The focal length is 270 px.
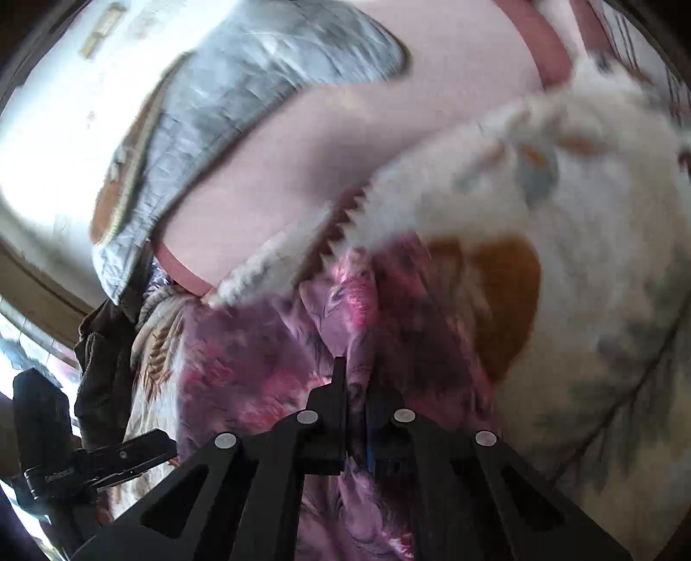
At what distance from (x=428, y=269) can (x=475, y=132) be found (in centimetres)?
18.1

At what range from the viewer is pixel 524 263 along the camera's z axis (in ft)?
0.415

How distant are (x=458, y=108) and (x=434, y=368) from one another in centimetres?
28.2

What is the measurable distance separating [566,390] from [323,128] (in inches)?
12.42

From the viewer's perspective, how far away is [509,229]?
142 mm

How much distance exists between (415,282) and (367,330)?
45 mm

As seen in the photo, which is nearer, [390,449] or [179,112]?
[390,449]

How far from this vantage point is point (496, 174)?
0.168 metres

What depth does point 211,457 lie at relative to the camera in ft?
0.190

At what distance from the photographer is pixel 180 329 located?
40.1cm

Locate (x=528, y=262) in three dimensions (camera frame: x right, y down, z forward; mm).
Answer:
(100, -18, 125)

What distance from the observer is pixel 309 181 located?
1.001 feet

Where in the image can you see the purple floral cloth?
[302, 345]

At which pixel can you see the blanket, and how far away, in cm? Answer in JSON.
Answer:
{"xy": [562, 259], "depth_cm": 11.1}

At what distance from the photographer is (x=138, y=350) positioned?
44.4cm

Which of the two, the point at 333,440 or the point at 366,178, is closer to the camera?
the point at 333,440

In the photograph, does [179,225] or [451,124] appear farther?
[179,225]

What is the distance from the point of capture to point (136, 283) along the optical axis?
49.7 centimetres

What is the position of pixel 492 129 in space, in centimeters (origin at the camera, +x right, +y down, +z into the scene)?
(14.0, -16.3, 19.8)
